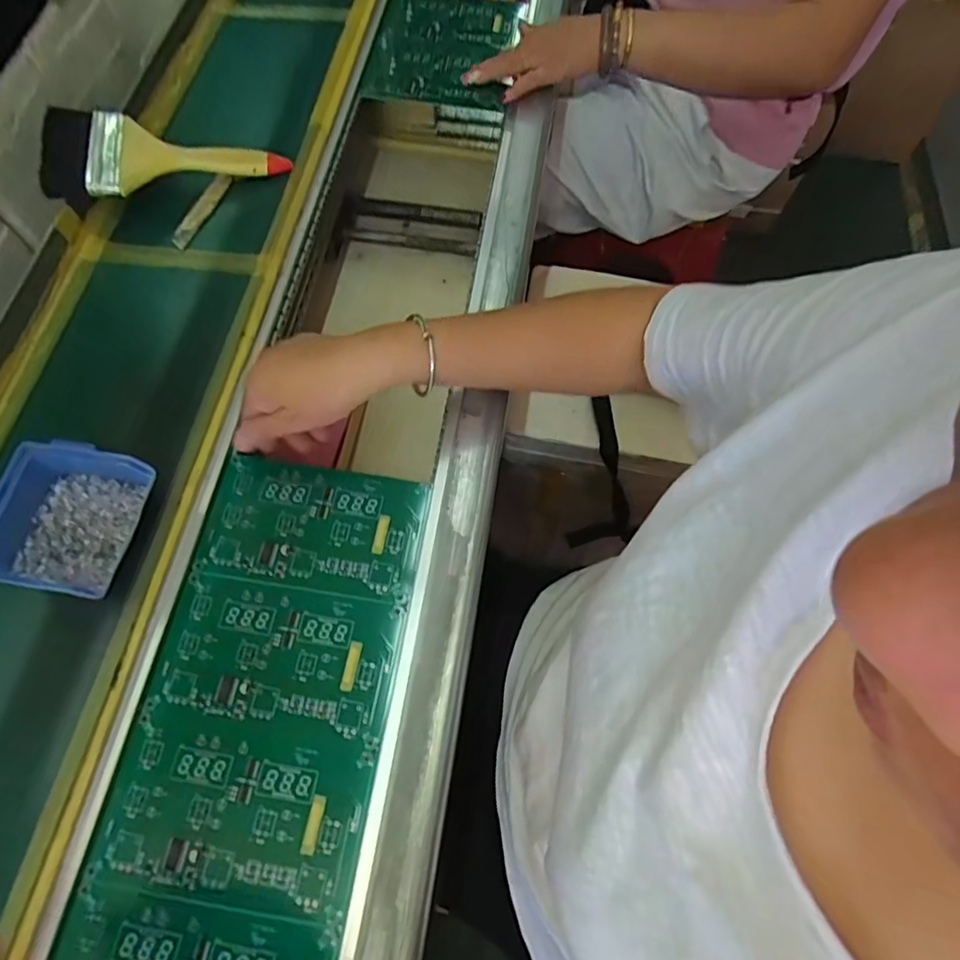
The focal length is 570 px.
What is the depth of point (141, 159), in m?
0.568
